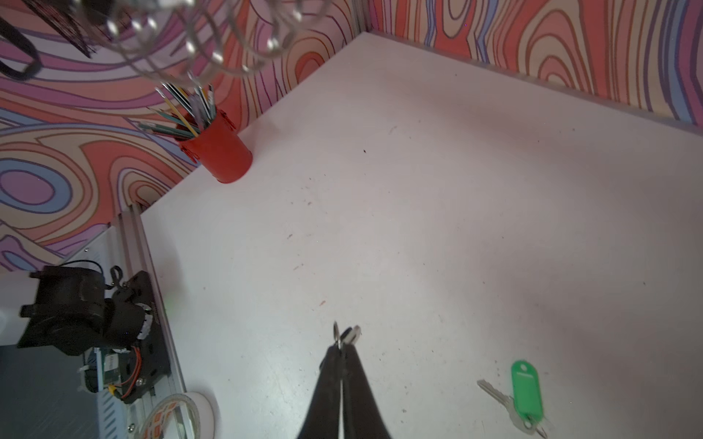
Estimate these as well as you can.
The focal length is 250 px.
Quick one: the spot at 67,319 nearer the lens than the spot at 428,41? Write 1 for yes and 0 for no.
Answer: 1
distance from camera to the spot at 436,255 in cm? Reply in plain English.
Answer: Estimated at 33.7 cm.
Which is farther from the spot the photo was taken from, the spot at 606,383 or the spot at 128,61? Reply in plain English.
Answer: It's the spot at 128,61.
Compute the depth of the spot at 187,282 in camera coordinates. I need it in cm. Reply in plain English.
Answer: Estimated at 42.8 cm.
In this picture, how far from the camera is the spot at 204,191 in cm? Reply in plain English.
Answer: 53.0 cm.
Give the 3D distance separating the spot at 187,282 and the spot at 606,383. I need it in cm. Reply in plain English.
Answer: Around 55.7 cm.
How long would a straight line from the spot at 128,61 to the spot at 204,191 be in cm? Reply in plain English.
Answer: About 25.0 cm apart.
